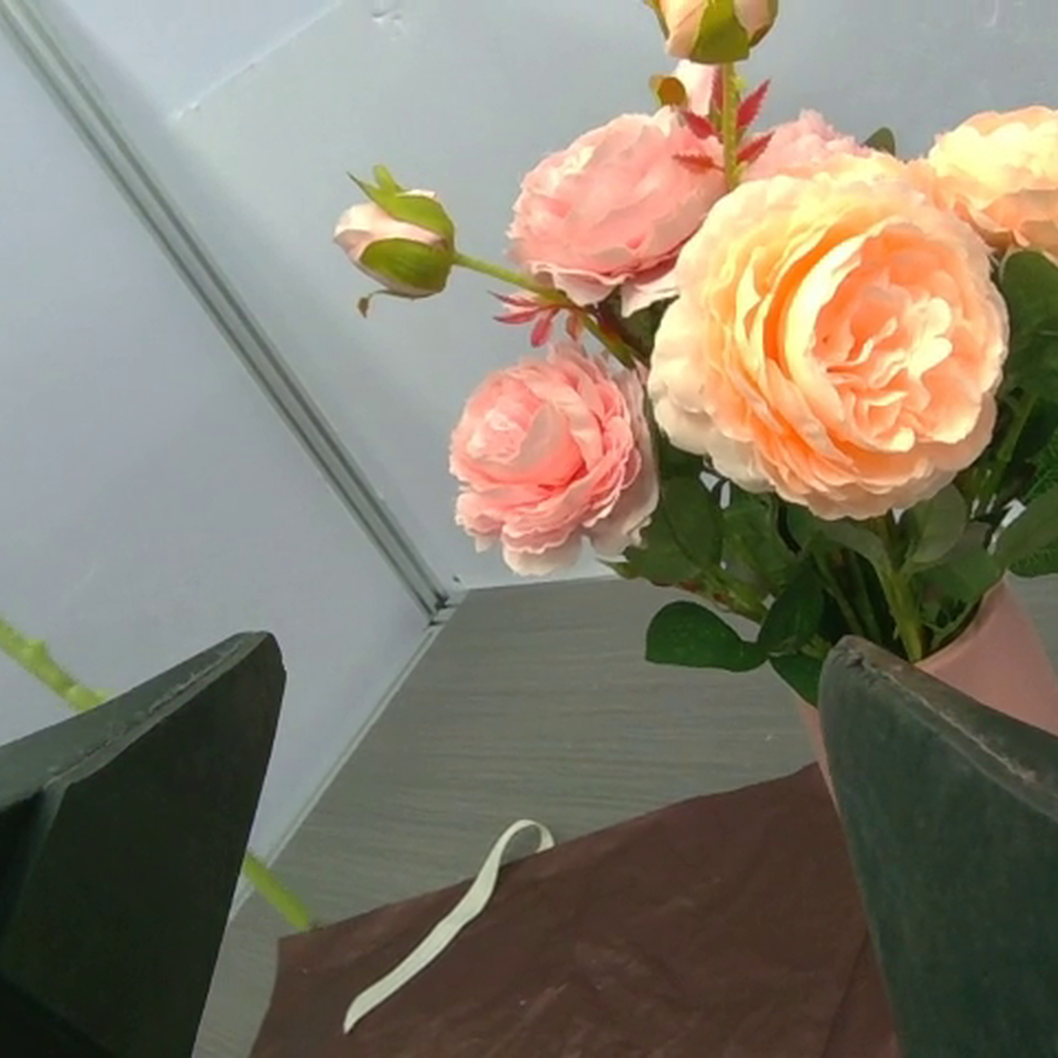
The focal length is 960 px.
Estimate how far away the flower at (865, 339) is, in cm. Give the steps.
Physical size ≈ 7.0 cm
Edges: (680, 287), (1000, 378)
Apparent size = √((1000 − 680)² + (378 − 287)²) = 333 px
Distance = focal length × physical size ÷ apparent size = 960 × 7.0 ÷ 333 = 20.2 cm
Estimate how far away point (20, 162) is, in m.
0.870
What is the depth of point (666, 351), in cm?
20.8
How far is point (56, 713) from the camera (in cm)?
85.1
